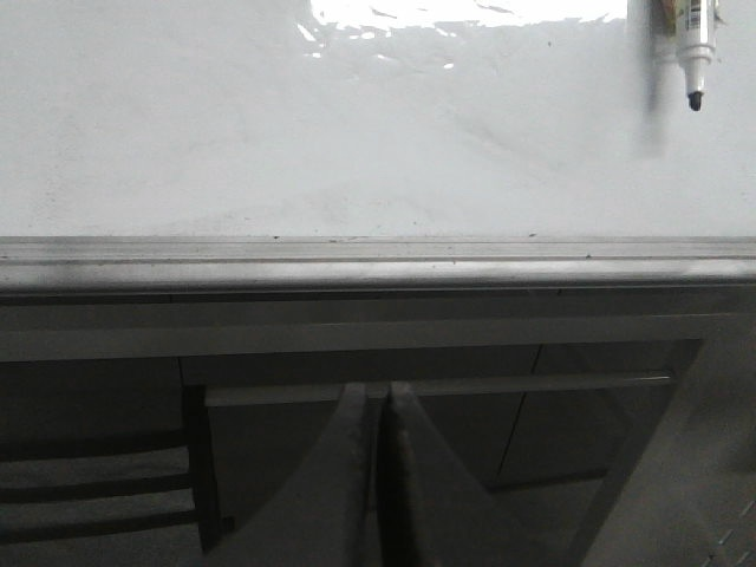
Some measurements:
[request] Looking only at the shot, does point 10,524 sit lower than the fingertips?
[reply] Yes.
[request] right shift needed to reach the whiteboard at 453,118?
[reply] Yes
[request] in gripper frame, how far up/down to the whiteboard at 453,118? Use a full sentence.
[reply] For the arm to point straight at the whiteboard at 453,118, its up/down shift in the gripper frame is 4.2 cm up.
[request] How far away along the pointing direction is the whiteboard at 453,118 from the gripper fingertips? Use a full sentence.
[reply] The approach depth from the fingertips to the whiteboard at 453,118 is about 15.1 cm.
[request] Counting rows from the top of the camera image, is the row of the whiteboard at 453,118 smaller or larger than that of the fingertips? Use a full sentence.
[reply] The row number is smaller for the whiteboard at 453,118.
